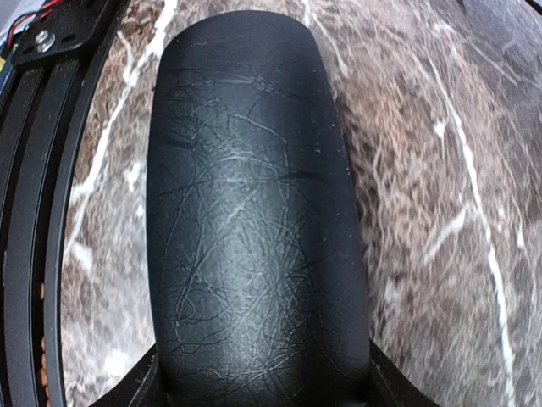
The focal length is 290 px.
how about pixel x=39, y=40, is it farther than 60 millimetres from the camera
Yep.
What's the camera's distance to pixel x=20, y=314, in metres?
0.097 metres, roughly.
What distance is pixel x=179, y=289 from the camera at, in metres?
Roughly 0.069 metres from the viewpoint.
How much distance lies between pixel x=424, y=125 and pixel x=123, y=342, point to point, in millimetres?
163 millimetres or so.
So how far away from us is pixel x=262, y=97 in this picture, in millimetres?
Maybe 80 millimetres.
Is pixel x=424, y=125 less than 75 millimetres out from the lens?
Nope.
